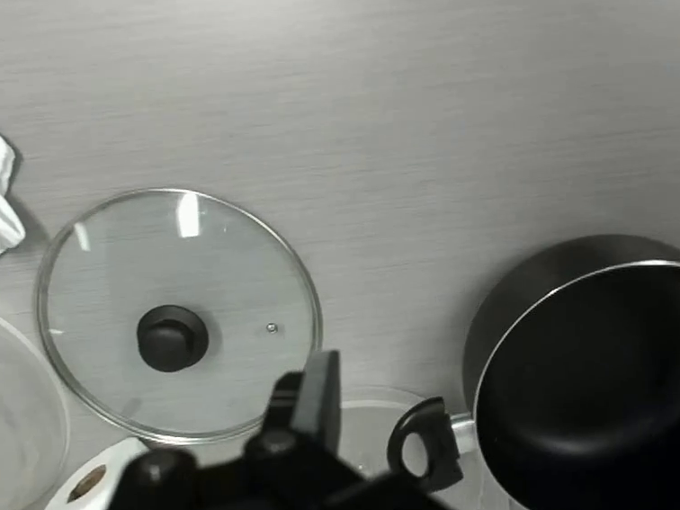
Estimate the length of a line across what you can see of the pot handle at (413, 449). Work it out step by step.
Actual size ≈ 5.6 cm
Opposite edges: (386, 457), (455, 438)
Size in pixels = √((455 - 386)² + (457 - 438)²) = 72 px
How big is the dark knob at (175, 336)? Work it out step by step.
Actual size ≈ 5.5 cm
Opposite edges: (137, 343), (206, 332)
Size in pixels = √((206 - 137)² + (343 - 332)²) = 70 px
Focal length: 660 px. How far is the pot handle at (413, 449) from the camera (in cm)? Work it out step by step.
Distance = focal length · actual size / size in pixels = 660 · 5.6 / 72 = 51.3 cm
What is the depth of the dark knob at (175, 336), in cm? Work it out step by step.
Distance = focal length · actual size / size in pixels = 660 · 5.5 / 70 = 51.9 cm
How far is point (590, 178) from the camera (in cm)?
55.2
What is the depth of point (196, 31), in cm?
50.1
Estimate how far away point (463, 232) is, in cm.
56.6
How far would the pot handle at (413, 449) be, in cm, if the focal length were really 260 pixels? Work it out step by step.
Distance = focal length · actual size / size in pixels = 260 · 5.6 / 72 = 20.2 cm
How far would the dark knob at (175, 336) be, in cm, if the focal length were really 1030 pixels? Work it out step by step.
Distance = focal length · actual size / size in pixels = 1030 · 5.5 / 70 = 80.9 cm
